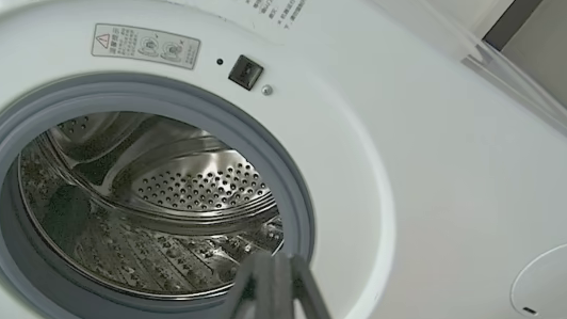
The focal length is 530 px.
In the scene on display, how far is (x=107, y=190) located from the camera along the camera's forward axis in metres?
0.950

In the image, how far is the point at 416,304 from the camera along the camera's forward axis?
0.557 metres

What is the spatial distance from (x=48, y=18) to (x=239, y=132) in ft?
0.563

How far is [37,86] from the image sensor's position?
443mm

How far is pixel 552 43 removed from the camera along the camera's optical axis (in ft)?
3.067

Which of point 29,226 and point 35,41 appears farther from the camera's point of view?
point 29,226

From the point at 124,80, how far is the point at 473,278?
0.389m

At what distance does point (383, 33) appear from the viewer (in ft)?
1.358

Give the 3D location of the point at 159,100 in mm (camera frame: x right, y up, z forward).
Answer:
(-105, 48, 452)

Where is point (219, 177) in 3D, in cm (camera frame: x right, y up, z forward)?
(-11.7, -3.4, 93.7)

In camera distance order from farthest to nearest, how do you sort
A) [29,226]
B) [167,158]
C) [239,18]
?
1. [167,158]
2. [29,226]
3. [239,18]

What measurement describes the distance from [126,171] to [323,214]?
521 mm

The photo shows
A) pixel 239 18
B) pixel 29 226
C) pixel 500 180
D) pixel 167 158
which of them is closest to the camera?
pixel 239 18

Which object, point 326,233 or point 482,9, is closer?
point 326,233

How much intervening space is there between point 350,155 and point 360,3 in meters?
0.135

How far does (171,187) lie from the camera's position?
0.948 metres

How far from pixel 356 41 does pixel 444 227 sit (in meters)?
0.204

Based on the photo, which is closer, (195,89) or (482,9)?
(195,89)

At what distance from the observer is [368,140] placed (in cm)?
46.2

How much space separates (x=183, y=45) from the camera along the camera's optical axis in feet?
1.416

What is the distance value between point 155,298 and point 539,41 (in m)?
0.783

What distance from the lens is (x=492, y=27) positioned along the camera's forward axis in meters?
1.039

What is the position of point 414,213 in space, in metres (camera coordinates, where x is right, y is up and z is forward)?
(0.120, -0.052, 0.496)
